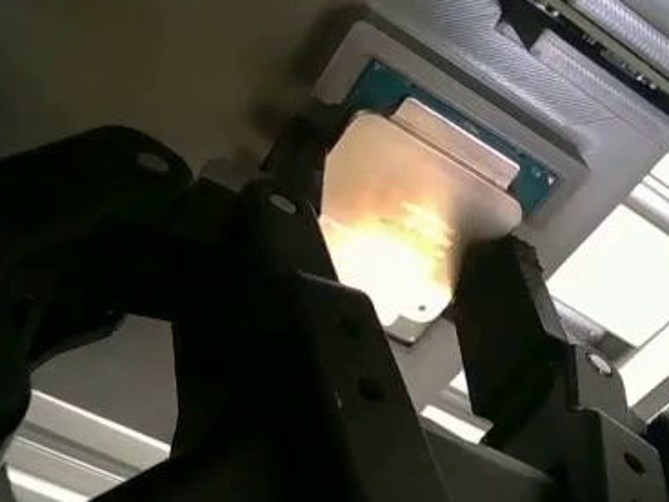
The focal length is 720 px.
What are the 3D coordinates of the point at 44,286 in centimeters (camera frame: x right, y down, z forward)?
(-3.5, 0.4, 9.0)

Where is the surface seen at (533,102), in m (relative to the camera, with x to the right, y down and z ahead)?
(0.041, -0.031, 0.147)

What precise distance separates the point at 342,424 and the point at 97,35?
105 millimetres

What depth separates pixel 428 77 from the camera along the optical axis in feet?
0.447

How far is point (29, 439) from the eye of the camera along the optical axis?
21.8 centimetres

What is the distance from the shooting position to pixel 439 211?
0.144 meters

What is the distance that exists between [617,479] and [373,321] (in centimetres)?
3.5

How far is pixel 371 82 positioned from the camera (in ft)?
0.443

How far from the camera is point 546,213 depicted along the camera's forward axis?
0.495 feet

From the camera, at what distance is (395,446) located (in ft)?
0.242

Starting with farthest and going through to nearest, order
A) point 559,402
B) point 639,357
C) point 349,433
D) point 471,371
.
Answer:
point 639,357
point 471,371
point 559,402
point 349,433

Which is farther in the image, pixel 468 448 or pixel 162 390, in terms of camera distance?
pixel 162 390

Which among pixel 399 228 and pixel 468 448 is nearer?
pixel 468 448

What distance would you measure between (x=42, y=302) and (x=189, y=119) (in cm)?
7.1

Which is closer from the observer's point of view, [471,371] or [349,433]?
[349,433]

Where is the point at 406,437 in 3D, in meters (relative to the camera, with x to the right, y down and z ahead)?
(0.008, 0.020, 0.076)

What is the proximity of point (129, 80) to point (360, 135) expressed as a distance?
0.050 meters

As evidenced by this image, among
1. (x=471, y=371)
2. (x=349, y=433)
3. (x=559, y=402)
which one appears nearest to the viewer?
(x=349, y=433)

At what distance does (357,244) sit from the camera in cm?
14.8

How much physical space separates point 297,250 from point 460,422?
12.3 centimetres

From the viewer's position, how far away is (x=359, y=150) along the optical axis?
0.452 feet

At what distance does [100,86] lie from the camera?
0.491 ft

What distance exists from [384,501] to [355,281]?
88 millimetres
